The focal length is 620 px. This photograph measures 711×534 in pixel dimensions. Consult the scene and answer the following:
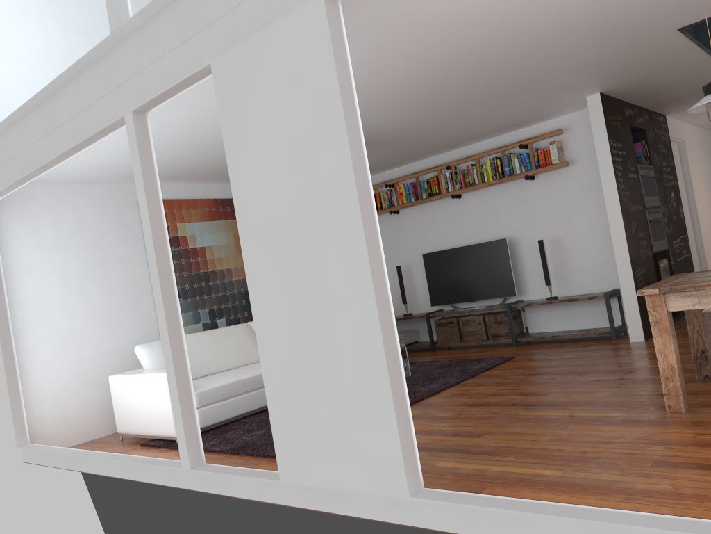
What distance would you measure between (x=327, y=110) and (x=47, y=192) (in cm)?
435

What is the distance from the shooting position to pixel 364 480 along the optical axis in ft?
8.69

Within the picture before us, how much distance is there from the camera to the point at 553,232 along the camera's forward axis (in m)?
7.14

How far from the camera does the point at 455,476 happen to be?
124 inches

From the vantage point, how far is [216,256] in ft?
23.8

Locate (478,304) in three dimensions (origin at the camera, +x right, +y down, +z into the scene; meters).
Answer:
(1.57, 0.48, 7.87)

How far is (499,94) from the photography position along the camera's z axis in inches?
218

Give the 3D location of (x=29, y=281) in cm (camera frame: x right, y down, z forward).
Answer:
(-299, 13, 566)

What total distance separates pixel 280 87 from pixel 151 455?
3.30m

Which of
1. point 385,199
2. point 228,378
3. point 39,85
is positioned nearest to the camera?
point 228,378

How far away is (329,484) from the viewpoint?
279 cm

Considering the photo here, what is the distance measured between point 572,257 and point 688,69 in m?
2.24

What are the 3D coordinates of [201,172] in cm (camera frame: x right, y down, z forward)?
(-167, -102, 667)

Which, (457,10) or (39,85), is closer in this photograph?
(457,10)

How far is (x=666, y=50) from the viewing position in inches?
200

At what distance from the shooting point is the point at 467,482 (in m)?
3.03

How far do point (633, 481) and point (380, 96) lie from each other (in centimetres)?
341

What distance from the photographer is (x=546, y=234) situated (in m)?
7.19

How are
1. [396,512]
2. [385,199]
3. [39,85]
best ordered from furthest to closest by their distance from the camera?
[385,199] > [39,85] > [396,512]

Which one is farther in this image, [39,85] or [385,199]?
[385,199]

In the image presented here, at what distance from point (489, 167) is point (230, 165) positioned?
4.96 meters

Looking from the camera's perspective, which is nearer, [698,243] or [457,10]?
[457,10]

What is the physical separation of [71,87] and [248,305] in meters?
3.76
